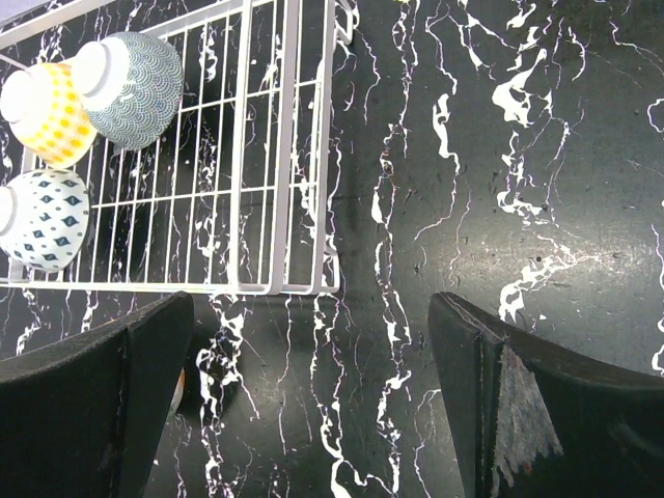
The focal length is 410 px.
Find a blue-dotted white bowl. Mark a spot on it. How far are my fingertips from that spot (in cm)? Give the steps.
Where the fingertips would meet: at (310, 299), depth ≈ 14.9 cm
Blue-dotted white bowl: at (45, 202), depth ≈ 40.2 cm
Ahead = object depth - fingertip depth = 40.2 - 14.9 = 25.3 cm
Right of the fingertips ≈ -27.8 cm
Down from the fingertips ≈ -6.7 cm
Distance = √(ahead² + right² + down²) = √(25.3² + (-27.8)² + (-6.7)²) = 38.2 cm
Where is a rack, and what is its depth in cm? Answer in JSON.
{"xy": [215, 210], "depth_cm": 41.3}
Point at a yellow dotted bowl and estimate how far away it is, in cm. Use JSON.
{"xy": [39, 104], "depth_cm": 40.7}
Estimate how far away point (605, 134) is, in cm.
27.3
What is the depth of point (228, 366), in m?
0.388
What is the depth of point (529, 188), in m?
0.290
